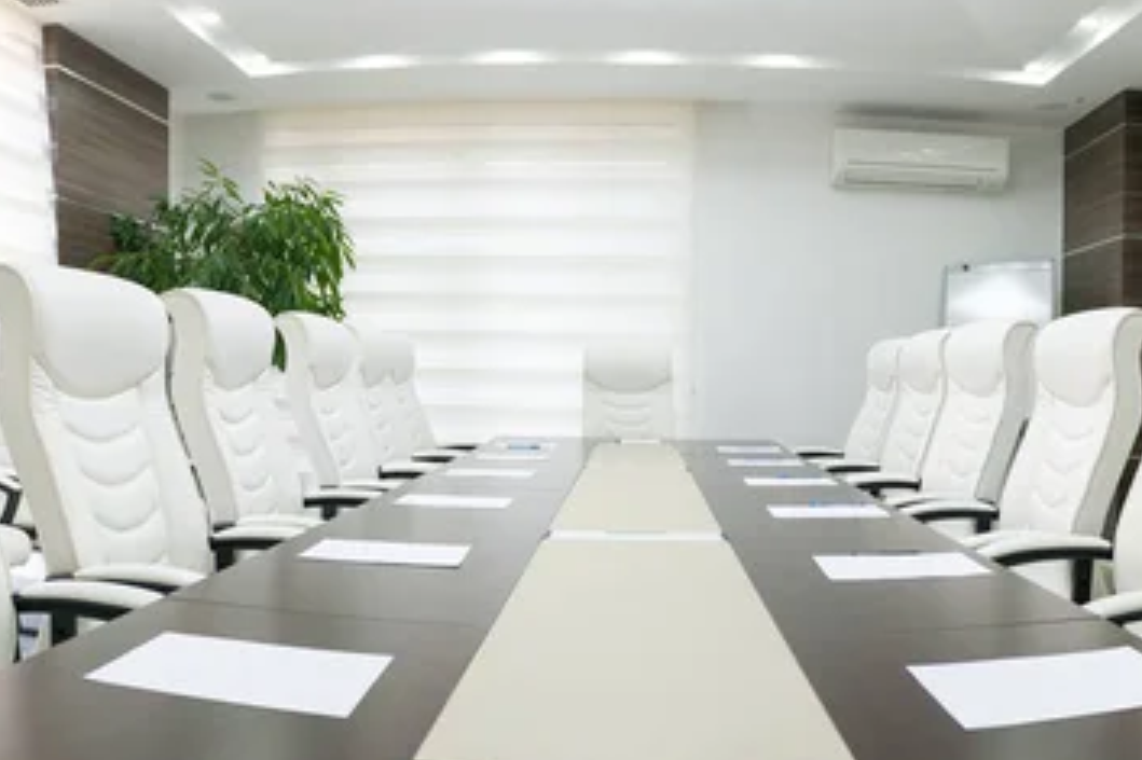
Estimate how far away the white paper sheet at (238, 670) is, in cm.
85.6
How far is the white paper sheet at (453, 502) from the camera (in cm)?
216.2
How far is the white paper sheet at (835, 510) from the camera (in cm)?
207.2
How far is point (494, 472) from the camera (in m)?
2.767
